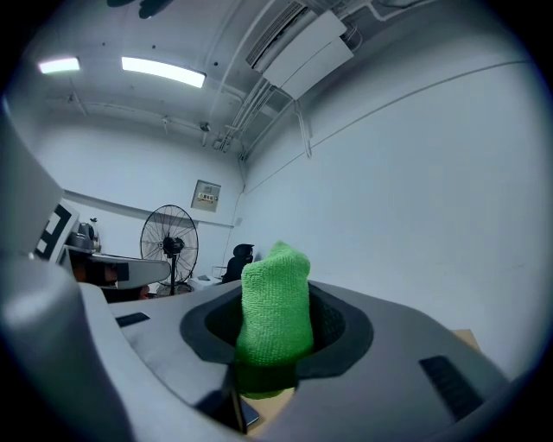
Depth reading at the green cloth seen at <274, 303>? Report lengths in cm. Don't use digits.
Answer: Six centimetres.
Tell me the distance from the camera to pixel <188, 140>. Report lengths in cm. Don't use digits.
Answer: Two hundred eleven centimetres.
How far back from the lens is pixel <190, 287>? Report lengths in cm. Don't use digits.
Answer: One hundred seventy-three centimetres.
Is it pixel <198, 194> or pixel <300, 183> that's closer to the camera?
Answer: Pixel <300, 183>.
Please tell me the depth of pixel <204, 181> as seen from the camera. Report lengths in cm. Don't use digits.
Answer: Two hundred twenty-six centimetres.
Please tell me whether pixel <206, 189> or pixel <296, 166> is farther from the camera.
Answer: Pixel <206, 189>.
